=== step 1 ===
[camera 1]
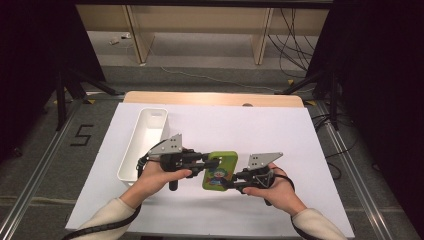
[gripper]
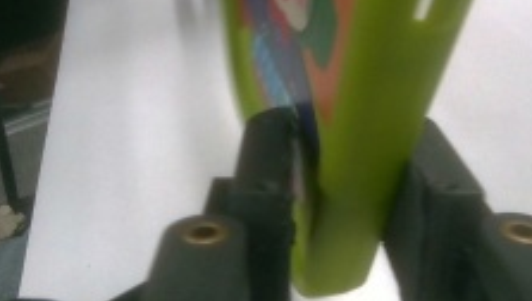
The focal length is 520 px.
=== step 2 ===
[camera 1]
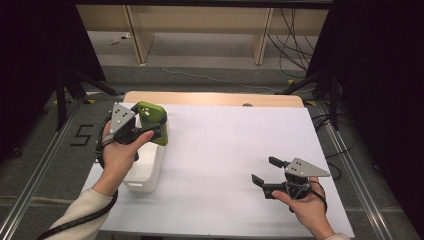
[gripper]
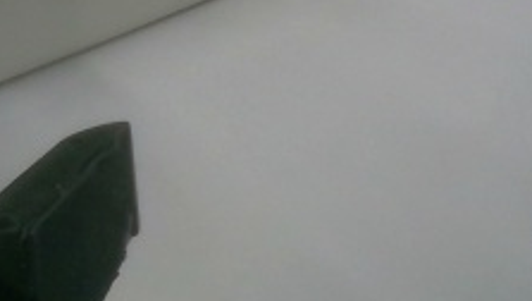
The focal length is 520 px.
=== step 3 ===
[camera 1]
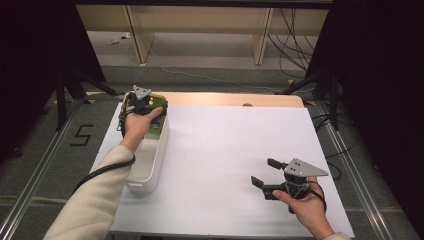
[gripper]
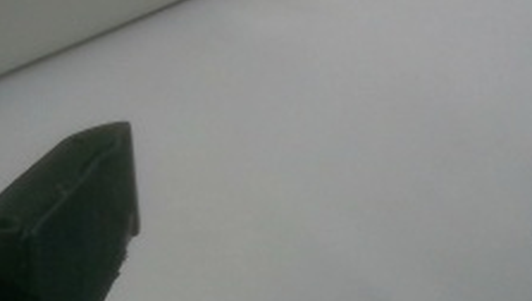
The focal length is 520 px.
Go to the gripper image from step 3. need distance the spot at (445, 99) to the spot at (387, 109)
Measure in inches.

roughly 1.3 in

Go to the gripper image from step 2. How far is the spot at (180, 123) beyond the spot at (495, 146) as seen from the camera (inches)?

roughly 1.6 in

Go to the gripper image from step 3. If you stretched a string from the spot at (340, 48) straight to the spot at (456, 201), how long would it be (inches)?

roughly 5.7 in

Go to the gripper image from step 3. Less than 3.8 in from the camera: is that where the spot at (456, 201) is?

no

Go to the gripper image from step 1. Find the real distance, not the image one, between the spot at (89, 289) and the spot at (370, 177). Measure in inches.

roughly 6.0 in

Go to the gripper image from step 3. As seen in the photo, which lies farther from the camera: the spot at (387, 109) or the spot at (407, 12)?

the spot at (407, 12)

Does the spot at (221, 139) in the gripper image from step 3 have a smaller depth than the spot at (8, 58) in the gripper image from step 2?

yes

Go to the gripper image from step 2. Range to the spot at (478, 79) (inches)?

roughly 12.6 in

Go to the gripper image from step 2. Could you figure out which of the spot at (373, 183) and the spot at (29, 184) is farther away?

the spot at (373, 183)

